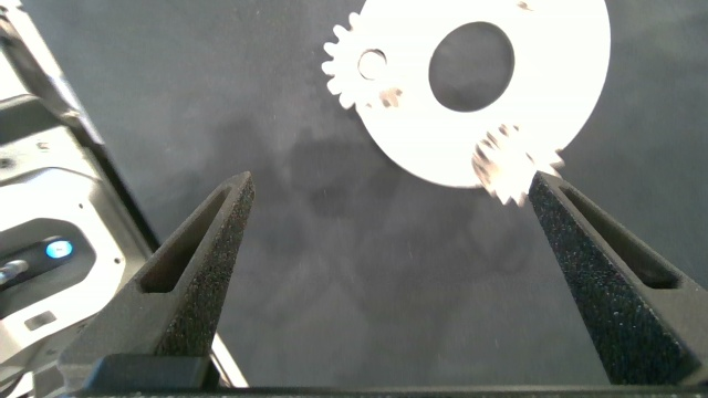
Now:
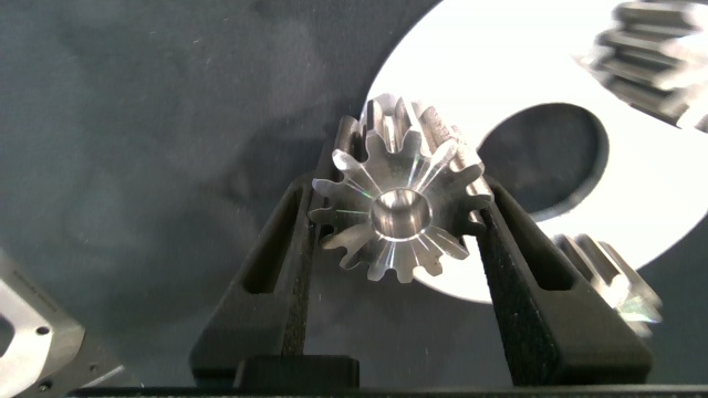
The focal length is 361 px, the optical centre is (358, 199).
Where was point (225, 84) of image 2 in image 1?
[267, 27]
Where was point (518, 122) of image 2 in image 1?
[452, 39]
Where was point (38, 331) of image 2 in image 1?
[115, 260]
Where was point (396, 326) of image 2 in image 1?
[386, 220]
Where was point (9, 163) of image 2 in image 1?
[129, 91]
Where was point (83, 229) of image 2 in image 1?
[167, 140]
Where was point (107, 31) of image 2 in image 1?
out of view
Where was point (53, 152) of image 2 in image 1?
[157, 81]
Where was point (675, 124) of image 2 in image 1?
[522, 5]
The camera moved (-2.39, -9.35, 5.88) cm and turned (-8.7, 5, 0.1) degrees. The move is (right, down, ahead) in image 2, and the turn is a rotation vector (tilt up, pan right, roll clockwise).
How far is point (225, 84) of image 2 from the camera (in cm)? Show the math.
Match in image 1: (267, 27)
Lens distortion: small
Corrected for the turn = (267, 27) rotated by (8.7, -5, -0.1) degrees = (222, -52)
Parallax in y = -52 − 84 = -136 px
Pixels from centre = -52 − 199 = -251 px
Depth = (focal length × move down − pixels from centre × move ahead) ÷ parallax = (361 × (-9.35) − (-251) × 5.88) ÷ (-136) = (-3375.35 − (-1475.88)) ÷ (-136) = -1899.47 ÷ (-136) = 14.0 cm
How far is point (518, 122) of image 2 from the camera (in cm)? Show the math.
Match in image 1: (452, 39)
Lens distortion: small
Corrected for the turn = (452, 39) rotated by (8.7, -5, -0.1) degrees = (425, -28)
Parallax in y = -28 − 122 = -150 px
Pixels from centre = -28 − 199 = -227 px
Depth = (focal length × move down − pixels from centre × move ahead) ÷ parallax = (361 × (-9.35) − (-227) × 5.88) ÷ (-150) = (-3375.35 − (-1334.76)) ÷ (-150) = -2040.59 ÷ (-150) = 13.6 cm
